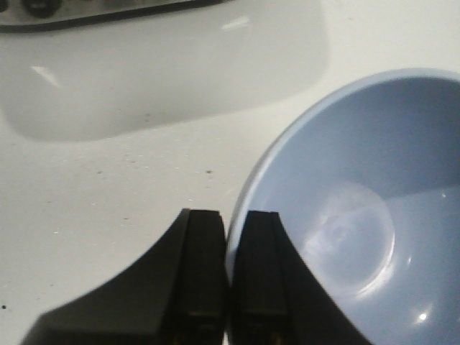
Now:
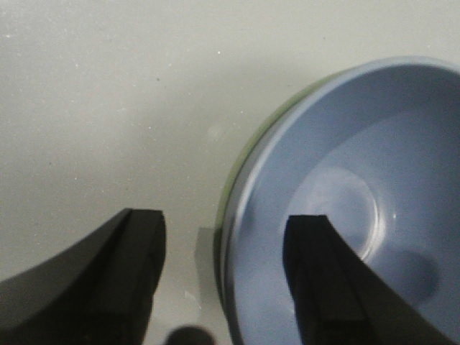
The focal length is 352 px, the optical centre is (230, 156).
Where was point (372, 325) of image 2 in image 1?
on the gripper
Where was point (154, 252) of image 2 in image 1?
on the gripper
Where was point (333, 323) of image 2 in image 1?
on the gripper
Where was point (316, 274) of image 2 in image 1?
on the gripper
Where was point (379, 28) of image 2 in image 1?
out of view
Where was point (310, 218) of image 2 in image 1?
on the gripper
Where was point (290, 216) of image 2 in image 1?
on the gripper
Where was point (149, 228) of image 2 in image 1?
on the gripper
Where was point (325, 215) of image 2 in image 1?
on the gripper
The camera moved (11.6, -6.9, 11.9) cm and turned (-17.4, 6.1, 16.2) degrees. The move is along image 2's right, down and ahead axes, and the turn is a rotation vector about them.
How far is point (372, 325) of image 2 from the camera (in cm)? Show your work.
Same point in image 1: it moves with the camera, so can't triangulate
Estimated depth ≈ 6.9 cm
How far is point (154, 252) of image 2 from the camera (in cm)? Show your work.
Same point in image 1: it moves with the camera, so can't triangulate
Estimated depth ≈ 9.9 cm
